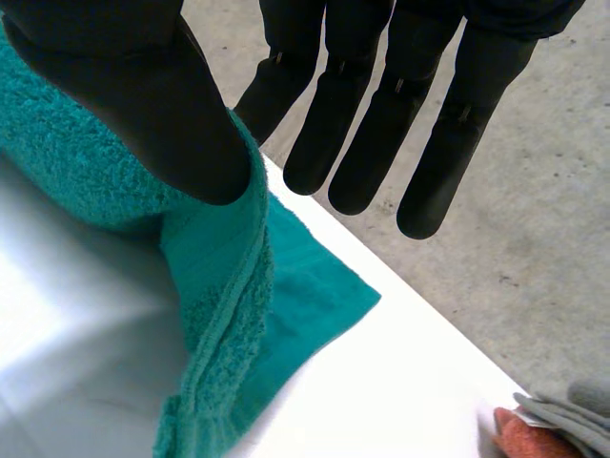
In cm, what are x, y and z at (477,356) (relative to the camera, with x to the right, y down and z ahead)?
(25.3, 18.8, 53.7)

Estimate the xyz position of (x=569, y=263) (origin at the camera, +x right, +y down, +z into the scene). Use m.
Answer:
(0.380, 0.054, 0.528)

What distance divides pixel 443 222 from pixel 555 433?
0.361 metres

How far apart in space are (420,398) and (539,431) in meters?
0.087

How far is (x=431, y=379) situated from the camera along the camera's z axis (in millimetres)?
366

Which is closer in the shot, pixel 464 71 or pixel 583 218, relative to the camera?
pixel 464 71

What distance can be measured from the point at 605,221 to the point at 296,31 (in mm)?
570

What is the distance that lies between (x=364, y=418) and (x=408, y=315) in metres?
0.256

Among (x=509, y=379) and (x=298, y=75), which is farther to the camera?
(x=509, y=379)

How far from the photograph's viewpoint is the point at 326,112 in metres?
0.134

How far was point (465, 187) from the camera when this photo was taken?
1.861 feet

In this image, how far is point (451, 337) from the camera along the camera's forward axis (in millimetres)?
534

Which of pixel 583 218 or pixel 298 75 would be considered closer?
pixel 298 75

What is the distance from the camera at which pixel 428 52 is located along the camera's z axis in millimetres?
116

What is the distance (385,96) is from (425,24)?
2.7cm

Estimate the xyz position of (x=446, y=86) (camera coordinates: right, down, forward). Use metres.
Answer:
(0.218, -0.209, 0.561)

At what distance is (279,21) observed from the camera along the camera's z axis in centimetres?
12.2

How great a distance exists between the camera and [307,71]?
137mm

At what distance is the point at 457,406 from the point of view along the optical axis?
35.1 centimetres

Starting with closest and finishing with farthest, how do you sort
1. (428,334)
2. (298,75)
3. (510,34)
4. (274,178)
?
1. (510,34)
2. (298,75)
3. (428,334)
4. (274,178)

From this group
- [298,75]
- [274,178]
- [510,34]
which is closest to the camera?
[510,34]

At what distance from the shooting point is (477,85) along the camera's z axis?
0.111 m

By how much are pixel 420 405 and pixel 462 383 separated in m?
0.131
